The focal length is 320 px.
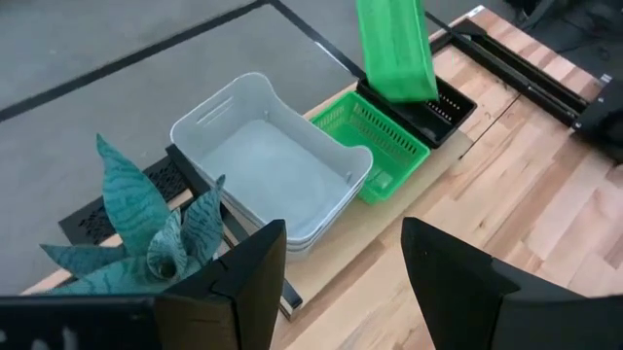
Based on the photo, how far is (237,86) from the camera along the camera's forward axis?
38.8cm

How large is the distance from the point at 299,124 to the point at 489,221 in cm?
36.0

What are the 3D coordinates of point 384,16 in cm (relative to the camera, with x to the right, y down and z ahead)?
(6.7, -15.6, 30.0)

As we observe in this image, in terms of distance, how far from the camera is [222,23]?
1.960 m

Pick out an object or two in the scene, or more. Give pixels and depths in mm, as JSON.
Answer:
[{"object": "teal plant", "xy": [146, 228], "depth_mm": 306}]

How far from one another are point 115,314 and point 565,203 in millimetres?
697

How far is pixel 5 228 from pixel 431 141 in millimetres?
1618

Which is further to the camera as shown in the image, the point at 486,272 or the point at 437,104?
the point at 437,104

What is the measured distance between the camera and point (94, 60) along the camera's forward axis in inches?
67.57

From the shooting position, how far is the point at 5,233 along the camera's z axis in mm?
1228

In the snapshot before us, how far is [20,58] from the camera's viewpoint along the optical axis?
5.460 feet

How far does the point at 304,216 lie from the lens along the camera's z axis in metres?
0.393

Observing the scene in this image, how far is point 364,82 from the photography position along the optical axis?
0.501m

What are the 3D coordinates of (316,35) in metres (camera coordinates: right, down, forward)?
(0.014, -0.901, 1.977)

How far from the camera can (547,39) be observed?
1998mm

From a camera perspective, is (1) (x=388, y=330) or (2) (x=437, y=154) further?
(2) (x=437, y=154)

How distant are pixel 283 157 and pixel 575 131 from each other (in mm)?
617

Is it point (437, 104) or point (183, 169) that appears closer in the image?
point (183, 169)
